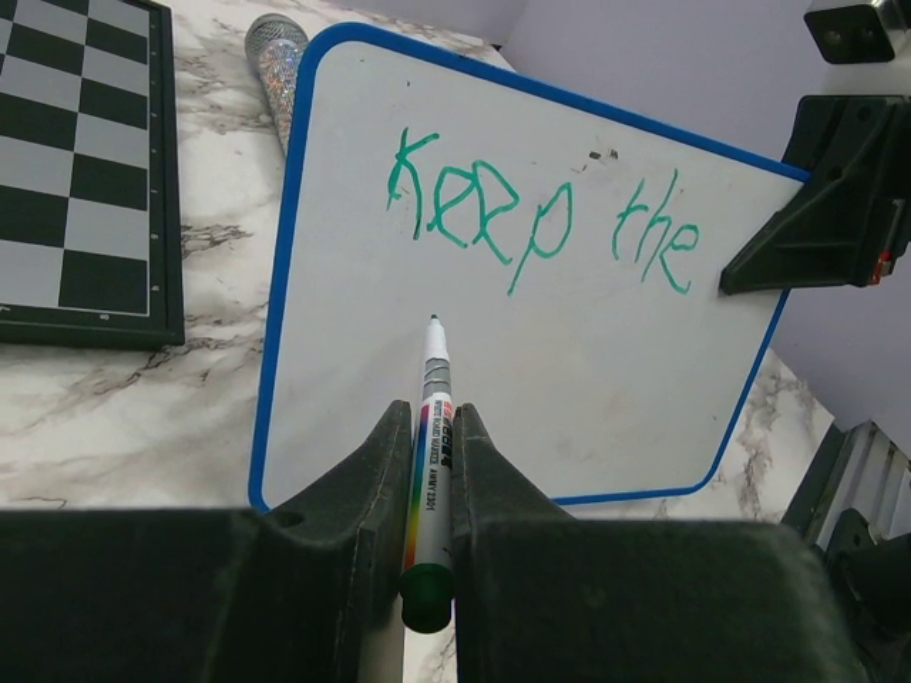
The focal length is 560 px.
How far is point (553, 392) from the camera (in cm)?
29.2
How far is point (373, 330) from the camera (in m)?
0.24
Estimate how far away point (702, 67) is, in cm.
69.3
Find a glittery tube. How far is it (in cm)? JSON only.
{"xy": [276, 41], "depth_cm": 43.5}
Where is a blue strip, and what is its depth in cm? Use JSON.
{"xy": [339, 34], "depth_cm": 19.1}
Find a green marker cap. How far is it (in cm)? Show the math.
Pixel: (424, 586)
Edges: (427, 564), (427, 632)
Size in the image = 632 − 564 = 68 px
Actual size ≈ 1.1 cm
Distance = focal length × actual size ÷ size in the image = 560 × 1.1 ÷ 68 = 9.1 cm
